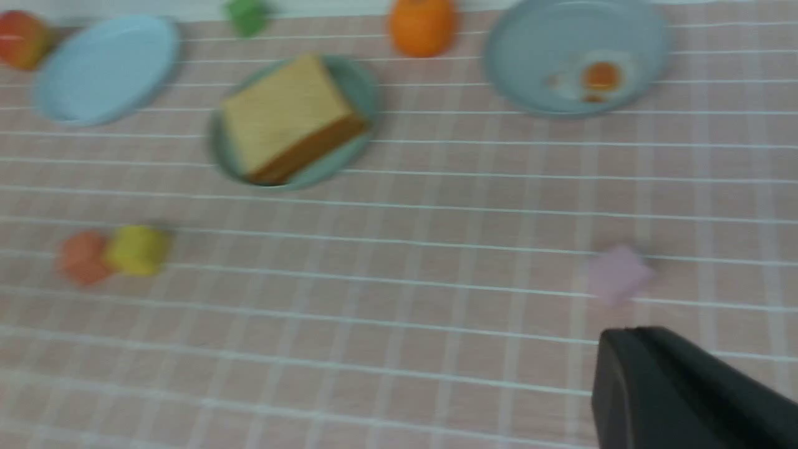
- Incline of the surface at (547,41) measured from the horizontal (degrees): 1°
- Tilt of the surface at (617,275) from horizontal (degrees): 4°
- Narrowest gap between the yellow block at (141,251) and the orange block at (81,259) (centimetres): 1.2 centimeters
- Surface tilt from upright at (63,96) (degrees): 87°
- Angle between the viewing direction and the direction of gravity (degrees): 35°
